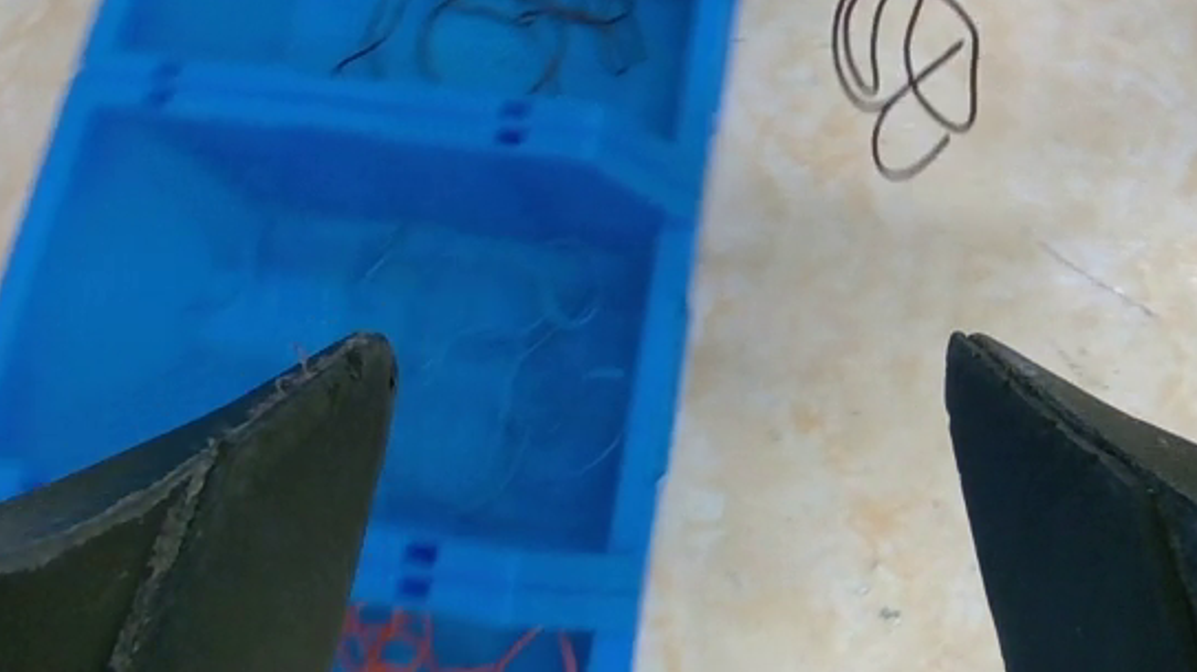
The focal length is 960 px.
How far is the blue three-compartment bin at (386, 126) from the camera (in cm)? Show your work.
True span ≈ 24.2 cm
Edges: (76, 77), (684, 294)
Span in the image = sqrt((684 - 76)^2 + (294 - 77)^2) = 646 px
Distance from the camera = focal length * true span / span in the image = 960 * 24.2 / 646 = 36.0 cm
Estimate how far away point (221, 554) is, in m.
0.093
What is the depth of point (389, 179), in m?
0.384
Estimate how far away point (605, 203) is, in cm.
36.9
